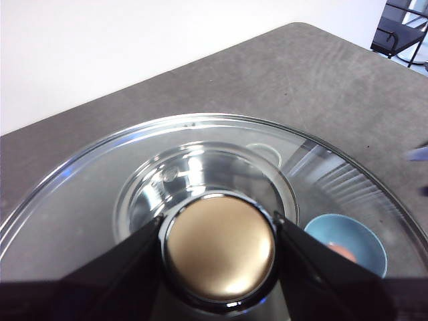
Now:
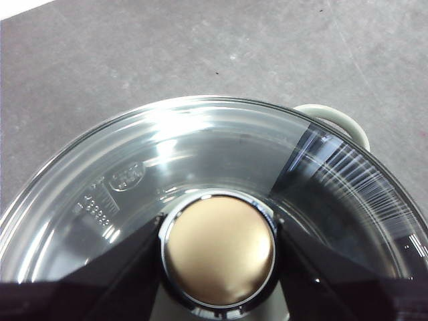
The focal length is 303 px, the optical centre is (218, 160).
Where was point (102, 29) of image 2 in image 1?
[150, 106]
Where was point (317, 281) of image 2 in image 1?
on the gripper
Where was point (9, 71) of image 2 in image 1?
[95, 129]
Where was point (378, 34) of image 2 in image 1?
[321, 108]
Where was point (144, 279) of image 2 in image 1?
on the gripper
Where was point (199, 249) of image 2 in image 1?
moved
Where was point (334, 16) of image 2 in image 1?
[294, 97]
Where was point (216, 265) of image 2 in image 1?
moved
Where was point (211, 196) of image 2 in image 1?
moved
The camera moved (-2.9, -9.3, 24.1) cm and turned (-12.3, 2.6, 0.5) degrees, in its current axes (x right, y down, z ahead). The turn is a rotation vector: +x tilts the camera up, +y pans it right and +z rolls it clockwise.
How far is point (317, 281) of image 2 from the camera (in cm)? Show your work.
Match in image 1: it moves with the camera, so can't triangulate
Estimated depth: about 8.2 cm
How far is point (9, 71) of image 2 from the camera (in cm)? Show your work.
Match in image 1: (95, 129)
Lens distortion: small
Without the rotation = (95, 129) rotated by (12.3, -2.6, -0.5) degrees = (72, 61)
Disparity in x = 72 - 9 = 63 px
Pixels from centre = 72 - 218 = -146 px
Depth = (focal length * move right - pixels from centre * move ahead) / disparity = (303 * (-2.9) - (-146) * 24.1) / 63 = (-878.7 - (-3518.6)) / 63 = 2639.9 / 63 = 41.9 cm
